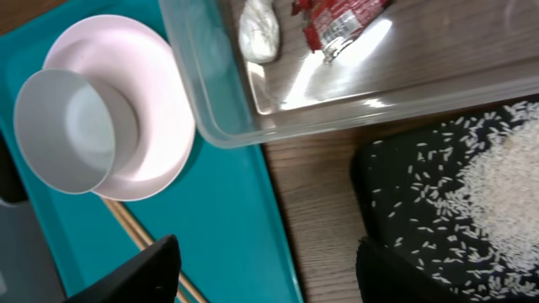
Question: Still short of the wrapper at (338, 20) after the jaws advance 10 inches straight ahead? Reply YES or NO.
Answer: NO

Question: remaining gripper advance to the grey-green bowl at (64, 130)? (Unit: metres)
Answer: 0.213 metres

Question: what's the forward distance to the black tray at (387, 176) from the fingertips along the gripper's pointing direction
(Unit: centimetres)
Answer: 14.1 centimetres

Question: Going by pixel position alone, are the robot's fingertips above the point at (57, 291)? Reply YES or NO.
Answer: YES

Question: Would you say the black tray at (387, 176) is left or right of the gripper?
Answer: Right

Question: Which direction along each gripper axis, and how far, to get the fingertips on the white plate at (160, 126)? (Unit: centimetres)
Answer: 11.3 centimetres to the left; 2.5 centimetres down; 19.8 centimetres forward

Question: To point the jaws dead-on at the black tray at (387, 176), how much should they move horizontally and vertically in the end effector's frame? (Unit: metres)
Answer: 0.107 metres to the right; 0.051 metres down

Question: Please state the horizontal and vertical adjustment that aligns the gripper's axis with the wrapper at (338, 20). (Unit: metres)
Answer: 0.058 metres to the right; 0.076 metres up

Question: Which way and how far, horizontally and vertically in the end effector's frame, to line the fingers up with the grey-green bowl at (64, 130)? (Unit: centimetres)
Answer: 23.0 centimetres to the left; 3.5 centimetres down

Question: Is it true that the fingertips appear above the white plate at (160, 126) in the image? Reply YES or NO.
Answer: NO

